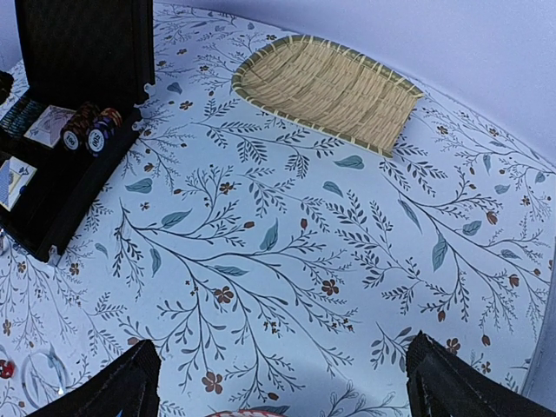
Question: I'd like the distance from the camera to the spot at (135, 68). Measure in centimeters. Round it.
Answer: 29 centimeters.

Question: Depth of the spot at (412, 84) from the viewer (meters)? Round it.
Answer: About 0.32 meters.

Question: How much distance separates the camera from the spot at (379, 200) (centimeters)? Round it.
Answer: 28 centimeters or so.

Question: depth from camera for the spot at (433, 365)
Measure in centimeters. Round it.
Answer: Close to 7 centimeters.

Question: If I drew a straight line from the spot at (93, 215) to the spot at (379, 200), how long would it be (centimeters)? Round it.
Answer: Estimated: 30 centimeters.

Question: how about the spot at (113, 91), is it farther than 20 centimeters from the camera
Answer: yes

